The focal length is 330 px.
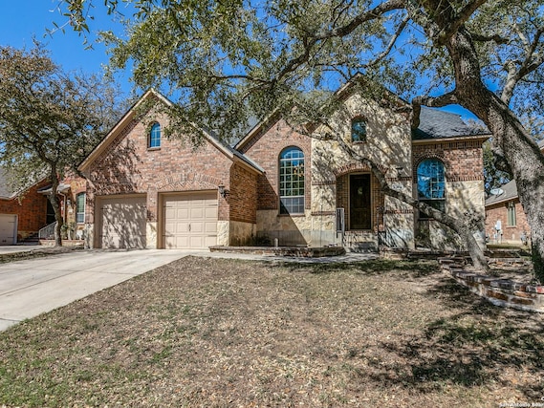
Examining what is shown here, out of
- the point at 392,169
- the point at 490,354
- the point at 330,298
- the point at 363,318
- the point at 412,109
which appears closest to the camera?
the point at 490,354

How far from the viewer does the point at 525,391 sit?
10.6 ft

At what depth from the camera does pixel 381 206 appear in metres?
13.7

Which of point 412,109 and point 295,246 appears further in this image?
point 295,246

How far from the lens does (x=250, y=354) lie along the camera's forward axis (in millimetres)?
4175

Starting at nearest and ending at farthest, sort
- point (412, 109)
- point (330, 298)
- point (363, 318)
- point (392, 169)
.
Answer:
point (363, 318)
point (330, 298)
point (412, 109)
point (392, 169)

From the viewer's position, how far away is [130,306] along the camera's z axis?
5.98 metres

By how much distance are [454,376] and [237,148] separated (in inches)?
536

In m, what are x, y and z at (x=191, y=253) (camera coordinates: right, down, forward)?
(-2.75, 1.70, 11.38)

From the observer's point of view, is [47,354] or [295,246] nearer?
[47,354]

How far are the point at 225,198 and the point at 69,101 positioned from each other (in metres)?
7.71

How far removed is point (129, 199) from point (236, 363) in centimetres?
1226

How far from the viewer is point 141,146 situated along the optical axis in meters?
14.3

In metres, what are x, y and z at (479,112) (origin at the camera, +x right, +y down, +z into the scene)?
(4.03, -1.78, 6.38)

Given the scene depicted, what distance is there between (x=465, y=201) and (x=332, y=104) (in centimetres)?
717

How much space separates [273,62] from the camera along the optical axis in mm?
8695

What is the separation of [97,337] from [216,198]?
8.55 metres

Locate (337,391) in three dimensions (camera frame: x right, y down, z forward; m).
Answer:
(0.68, 1.92, 3.38)

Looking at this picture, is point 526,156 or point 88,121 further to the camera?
point 88,121

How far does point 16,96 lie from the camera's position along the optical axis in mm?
12222

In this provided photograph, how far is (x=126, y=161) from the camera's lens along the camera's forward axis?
14401 millimetres

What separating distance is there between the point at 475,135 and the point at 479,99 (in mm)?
8140

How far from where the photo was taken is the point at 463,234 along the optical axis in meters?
7.19
